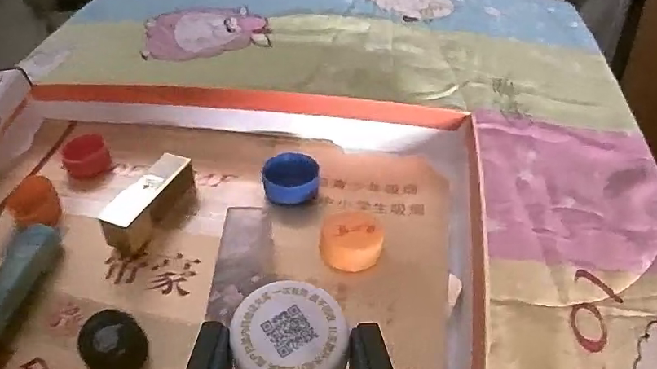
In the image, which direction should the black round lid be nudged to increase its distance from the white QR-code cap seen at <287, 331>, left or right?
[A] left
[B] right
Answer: A
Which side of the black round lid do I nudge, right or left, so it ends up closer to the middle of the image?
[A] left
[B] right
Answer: A
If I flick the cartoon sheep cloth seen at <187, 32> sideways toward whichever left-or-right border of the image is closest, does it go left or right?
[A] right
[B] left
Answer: B
